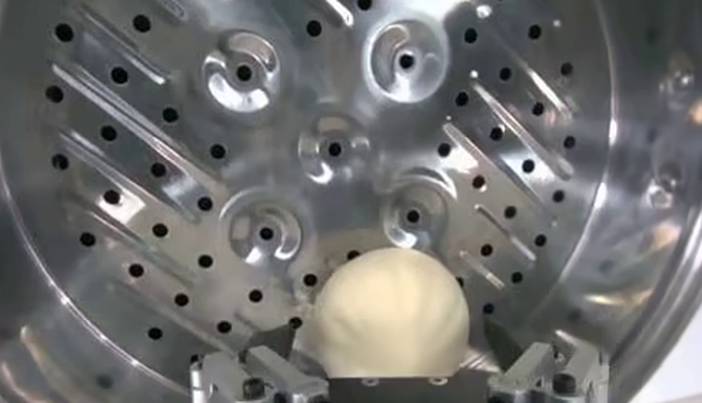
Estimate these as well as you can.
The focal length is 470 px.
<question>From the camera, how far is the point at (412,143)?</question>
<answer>227 mm or so.</answer>
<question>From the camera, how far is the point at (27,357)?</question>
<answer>189 mm or so.</answer>
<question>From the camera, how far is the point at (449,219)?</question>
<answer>238 mm or so.</answer>
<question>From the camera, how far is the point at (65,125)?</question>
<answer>207 mm or so.</answer>
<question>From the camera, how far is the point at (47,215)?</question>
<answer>214 mm or so.</answer>
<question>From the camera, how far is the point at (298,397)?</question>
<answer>145 mm or so.</answer>
